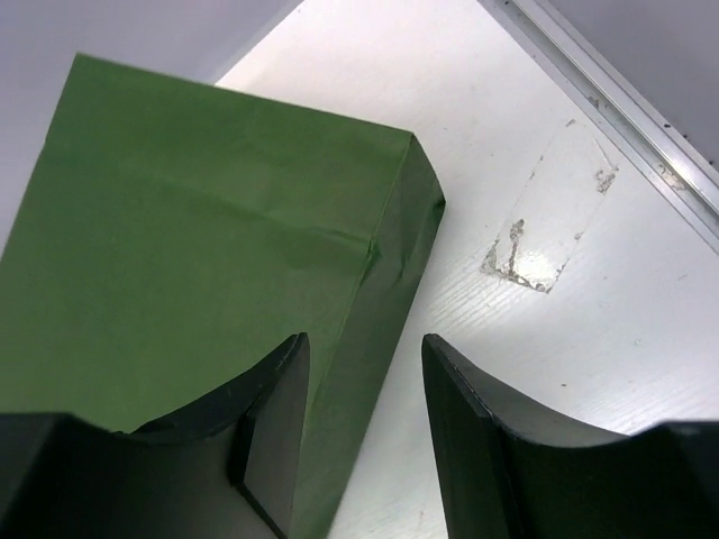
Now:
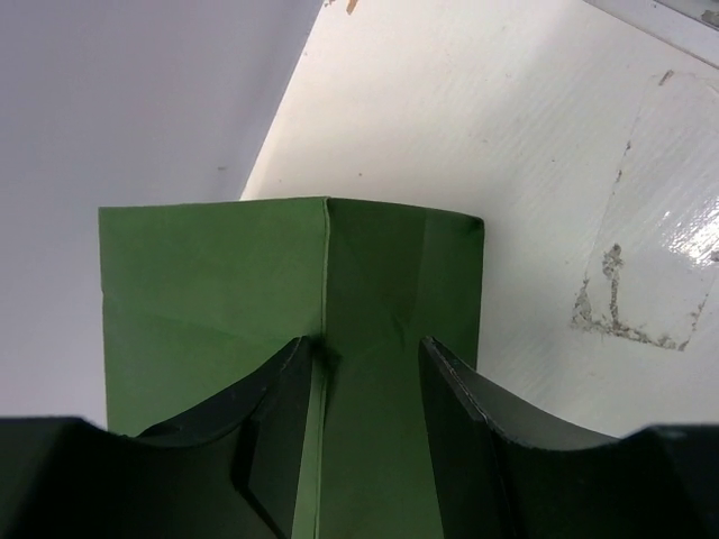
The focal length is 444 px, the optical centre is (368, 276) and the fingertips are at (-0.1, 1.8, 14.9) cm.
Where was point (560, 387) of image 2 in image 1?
[464, 314]
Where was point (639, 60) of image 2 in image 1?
[558, 107]
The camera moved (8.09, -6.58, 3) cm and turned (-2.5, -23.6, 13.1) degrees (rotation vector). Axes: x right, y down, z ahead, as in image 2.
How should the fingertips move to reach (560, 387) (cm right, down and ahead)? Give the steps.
Match in image 1: (464, 314)
Lens distortion: small
Without the rotation = (464, 314) rotated by (2.5, 23.6, -13.1) degrees = (692, 249)
Parallax in y = 249 - 387 = -138 px
Pixels from centre = 249 - 276 = -27 px
Depth = (focal length × move down - pixels from centre × move ahead) / parallax = (444 × (-6.58) - (-27) × 3) / (-138) = (-2921.52 - (-81)) / (-138) = -2840.52 / (-138) = 20.6 cm
Right of the camera = (x - centre x) × depth / focal length = (560 - 368) × 20.6 / 444 = 8.9 cm
Down from the camera = (y - centre y) × depth / focal length = (387 - 276) × 20.6 / 444 = 5.2 cm
Offset = (right, down, depth) - fingertips = (8.9, 5.2, 20.6) - (-0.1, 1.8, 14.9) = (9.0, 3.4, 5.7) cm
Between the fingers? no
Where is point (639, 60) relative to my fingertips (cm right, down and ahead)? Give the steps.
Match in image 1: (558, 107)
Lens distortion: small
Without the rotation = (558, 107) rotated by (2.5, 23.6, -13.1) degrees = (777, -51)
Parallax in x = 777 - 639 = 138 px
Pixels from centre = 777 - 368 = 409 px
Depth = (focal length × move right - pixels from centre × move ahead) / parallax = (444 × 8.09 - 409 × 3) / 138 = (3591.96 - 1227) / 138 = 2364.96 / 138 = 17.1 cm
Right of the camera ≈ 10.6 cm
Down from the camera ≈ -8.5 cm
Offset = (right, down, depth) - fingertips = (10.6, -8.5, 17.1) - (-0.1, 1.8, 14.9) = (10.7, -10.3, 2.2) cm
Between the fingers? no
